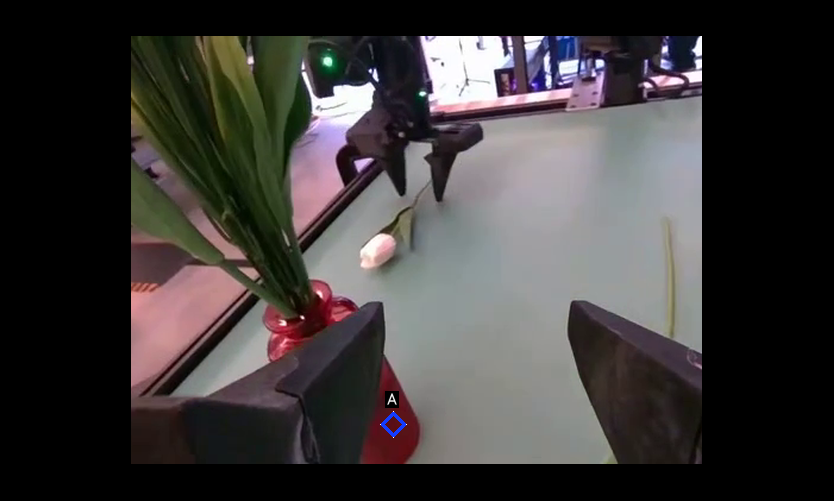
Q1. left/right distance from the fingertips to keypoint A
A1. Left: 3.8 centimetres.

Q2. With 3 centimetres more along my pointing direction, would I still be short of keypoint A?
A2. Yes.

